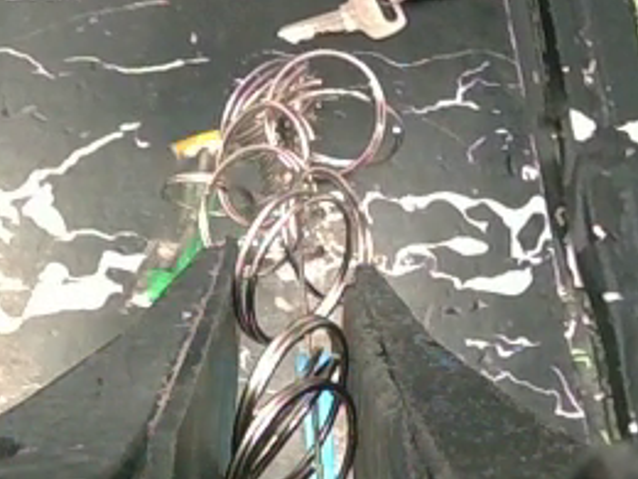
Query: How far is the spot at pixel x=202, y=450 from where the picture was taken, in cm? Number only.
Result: 7.8
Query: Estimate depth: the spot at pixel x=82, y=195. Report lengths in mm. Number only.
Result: 340
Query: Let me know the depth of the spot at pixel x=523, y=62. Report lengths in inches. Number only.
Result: 15.7
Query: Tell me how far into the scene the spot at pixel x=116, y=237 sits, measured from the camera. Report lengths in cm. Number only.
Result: 33.8
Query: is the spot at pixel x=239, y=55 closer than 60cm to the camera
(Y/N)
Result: Y
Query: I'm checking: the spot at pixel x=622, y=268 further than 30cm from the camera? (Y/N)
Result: Y
